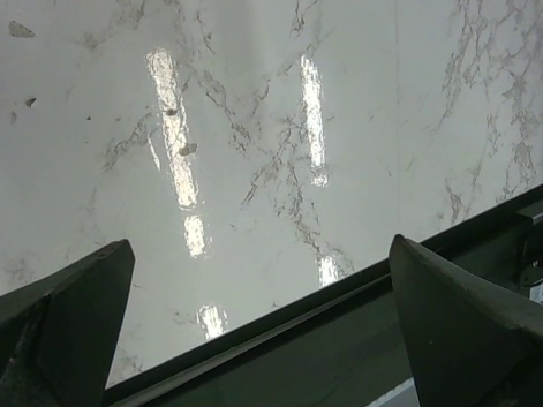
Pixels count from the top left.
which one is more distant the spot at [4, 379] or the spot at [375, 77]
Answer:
The spot at [375, 77], I'd say.
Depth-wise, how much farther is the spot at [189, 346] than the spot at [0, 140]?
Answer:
I'd say 9.7 cm.
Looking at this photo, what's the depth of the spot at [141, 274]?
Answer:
Depth: 27.6 cm.
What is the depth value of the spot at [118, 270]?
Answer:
Maybe 13.4 cm.
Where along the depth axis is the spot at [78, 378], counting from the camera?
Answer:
It's roughly 10.6 cm from the lens.
